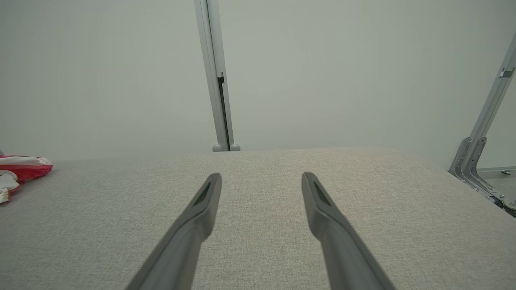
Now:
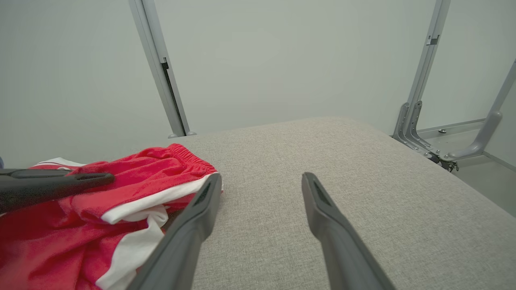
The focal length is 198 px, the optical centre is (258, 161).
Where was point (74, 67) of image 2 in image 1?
[140, 76]
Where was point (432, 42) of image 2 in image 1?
[505, 75]
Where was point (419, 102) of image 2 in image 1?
[483, 138]
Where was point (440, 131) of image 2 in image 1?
[503, 172]
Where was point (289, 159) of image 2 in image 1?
[350, 196]
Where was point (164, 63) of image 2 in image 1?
[221, 78]
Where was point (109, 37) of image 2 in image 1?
[175, 51]
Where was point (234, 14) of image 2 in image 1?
[294, 36]
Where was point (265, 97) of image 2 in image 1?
[313, 118]
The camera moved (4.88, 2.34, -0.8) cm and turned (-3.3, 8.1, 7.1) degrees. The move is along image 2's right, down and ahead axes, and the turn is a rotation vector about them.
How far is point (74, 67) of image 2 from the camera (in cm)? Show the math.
Match in image 1: (140, 76)
Lens distortion: too large to triangulate
Depth ≈ 59.4 cm
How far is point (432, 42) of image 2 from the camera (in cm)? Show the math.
Match in image 1: (505, 75)
Lens distortion: too large to triangulate
Depth ≈ 74.4 cm
